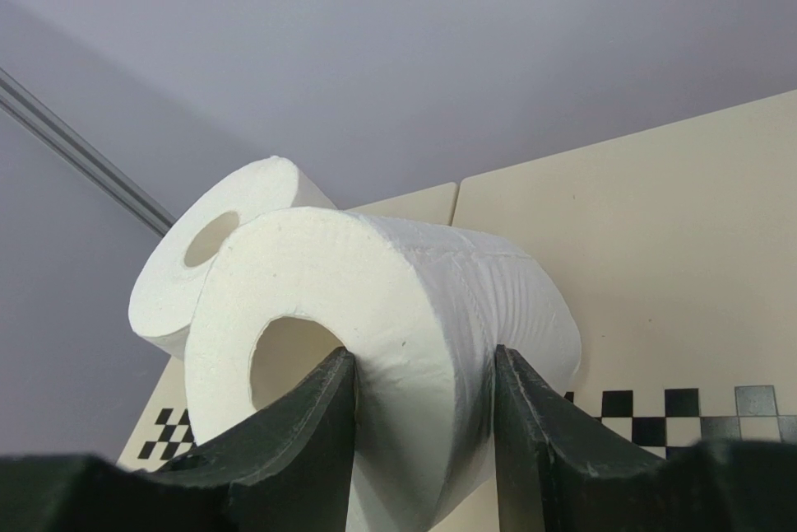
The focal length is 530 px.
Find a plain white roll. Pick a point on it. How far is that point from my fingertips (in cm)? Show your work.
Where the fingertips would meet: at (419, 356), depth ≈ 14.9 cm
Plain white roll: at (269, 186), depth ≈ 26.1 cm
Ahead = object depth - fingertip depth = 26.1 - 14.9 = 11.2 cm
Right of the fingertips ≈ -7.4 cm
Down from the fingertips ≈ -7.0 cm
Total distance = √(ahead² + right² + down²) = √(11.2² + (-7.4)² + (-7.0)²) = 15.1 cm
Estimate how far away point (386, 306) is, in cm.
13.0
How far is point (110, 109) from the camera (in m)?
0.675
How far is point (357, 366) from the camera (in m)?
0.135
